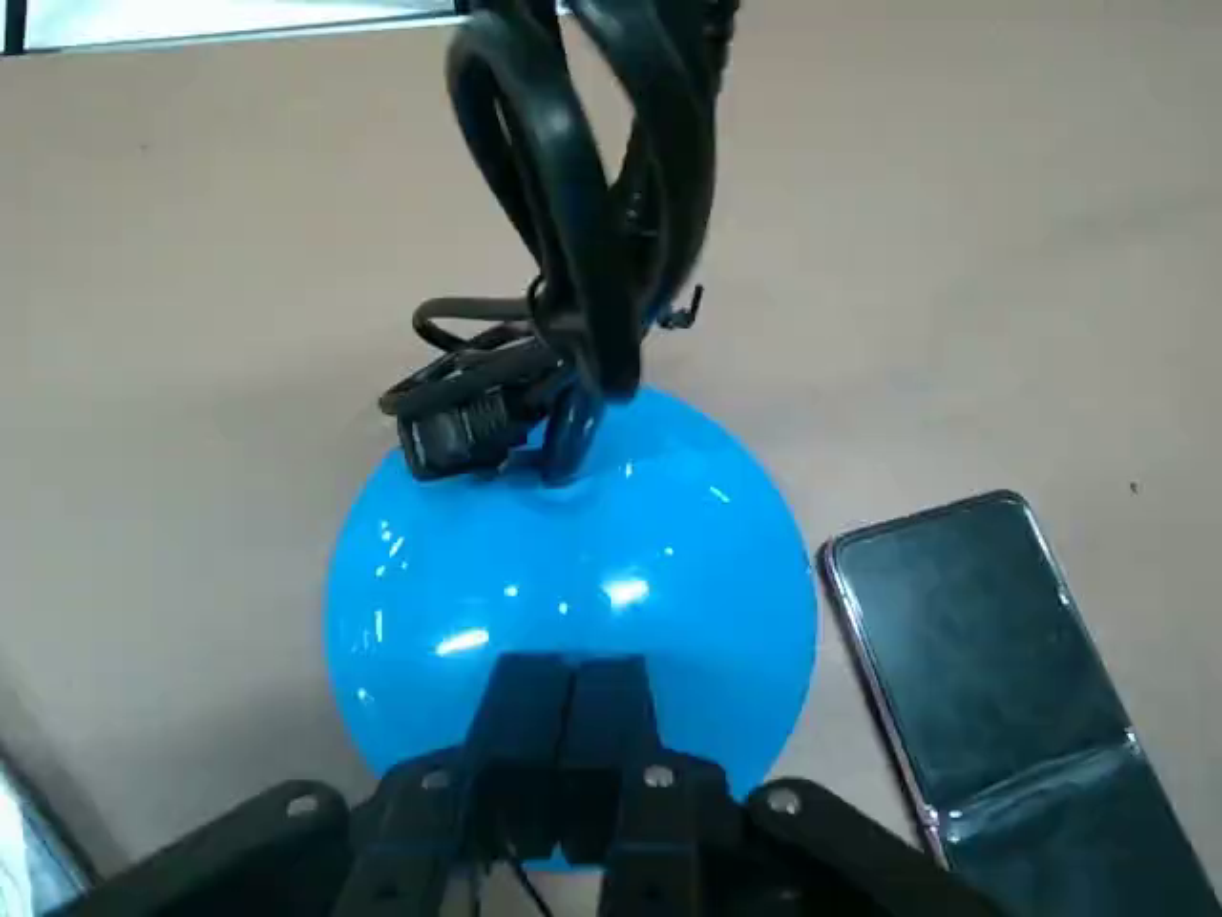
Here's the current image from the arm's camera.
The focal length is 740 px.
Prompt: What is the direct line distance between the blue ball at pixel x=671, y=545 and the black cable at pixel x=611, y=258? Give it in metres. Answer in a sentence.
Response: Measured in 3D, the distance from the blue ball at pixel x=671, y=545 to the black cable at pixel x=611, y=258 is 0.150 meters.

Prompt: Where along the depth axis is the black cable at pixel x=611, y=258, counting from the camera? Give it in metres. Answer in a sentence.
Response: The distance between the lens and the black cable at pixel x=611, y=258 is 0.073 meters.

